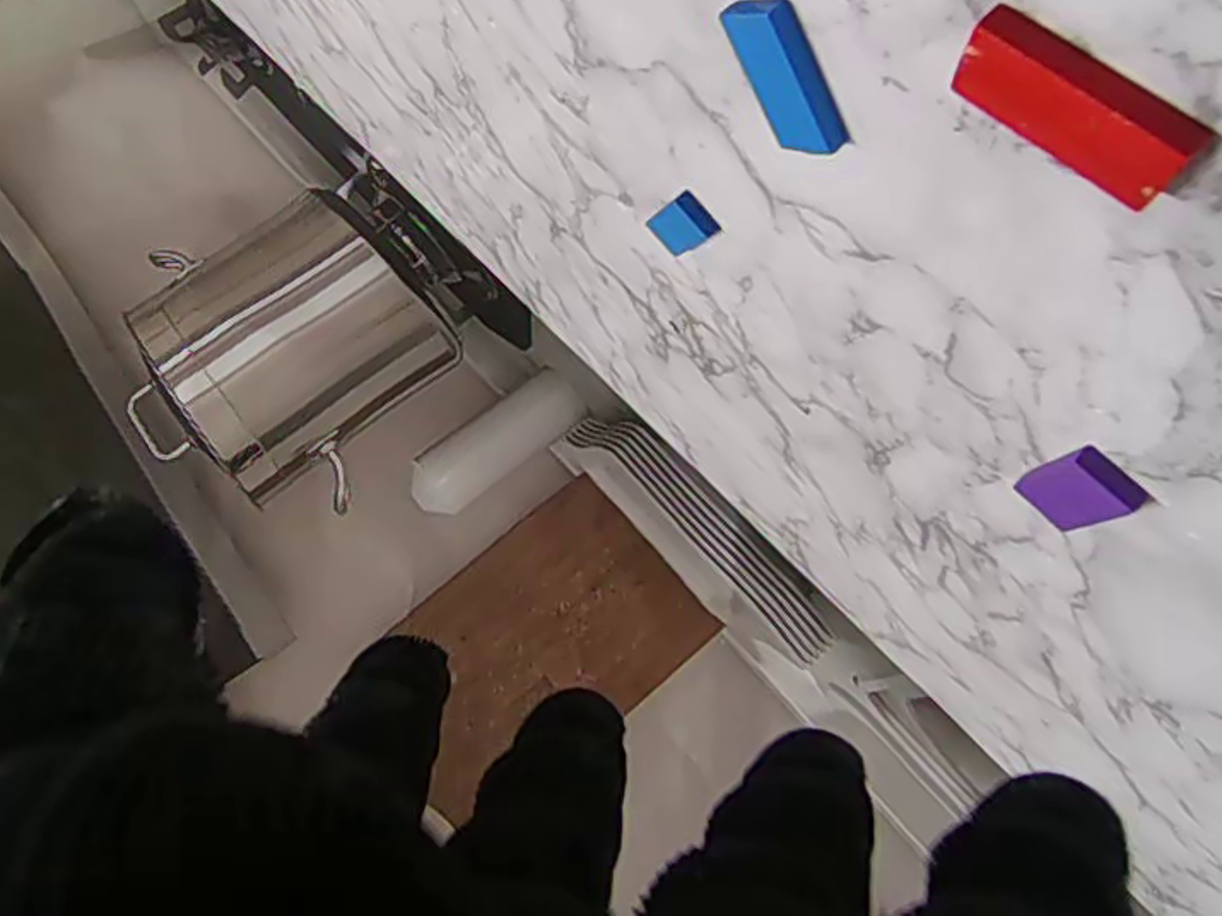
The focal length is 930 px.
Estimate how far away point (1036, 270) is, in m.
0.22
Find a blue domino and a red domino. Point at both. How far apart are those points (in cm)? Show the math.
Blue domino: pixel (761, 24), depth ≈ 23.0 cm
Red domino: pixel (1034, 81), depth ≈ 17.1 cm
Difference across the image ≈ 4.5 cm
Depth difference = 23.0 - 17.1 = 5.9 cm
Distance = √(difference across the image² + depth difference²) = √(4.5² + 5.9²) = 7.4 cm
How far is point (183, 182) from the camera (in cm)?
100.5
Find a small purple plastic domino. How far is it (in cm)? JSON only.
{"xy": [1081, 491], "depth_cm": 26.4}
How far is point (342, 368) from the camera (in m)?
0.86
